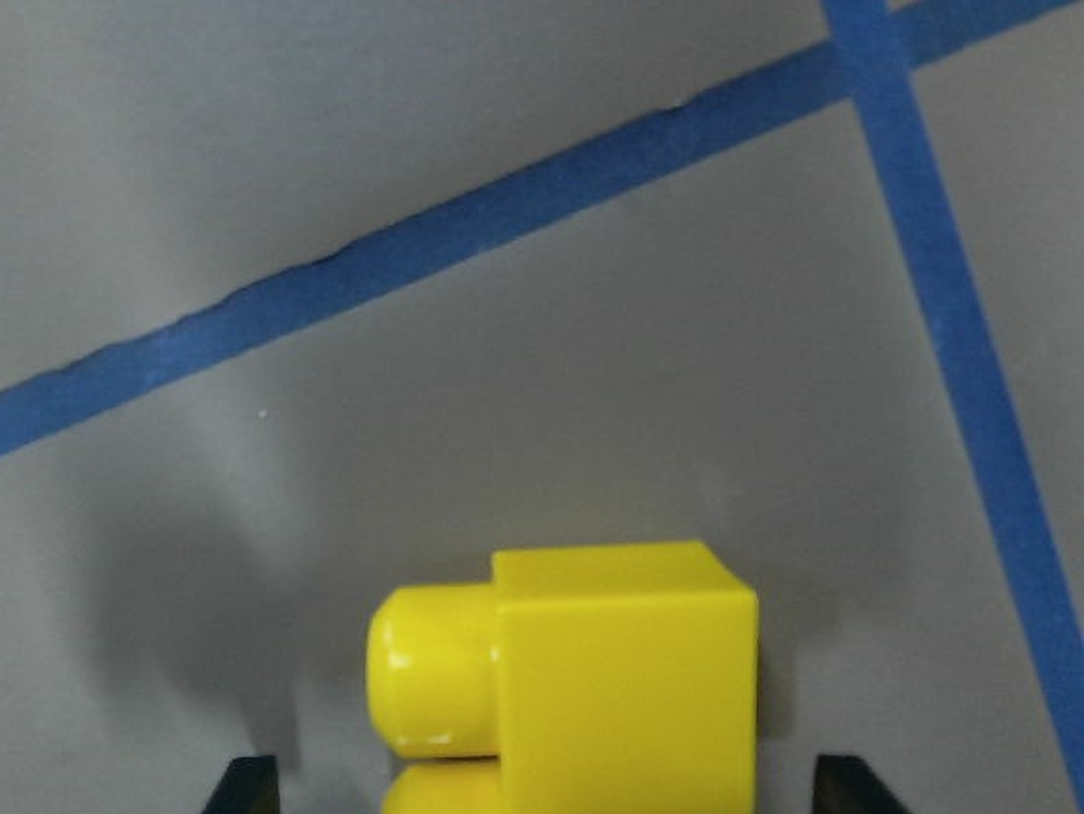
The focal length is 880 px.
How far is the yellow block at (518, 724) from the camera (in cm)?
13.7
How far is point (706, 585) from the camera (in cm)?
13.3
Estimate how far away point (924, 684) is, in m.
0.165
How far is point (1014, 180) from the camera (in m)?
0.151
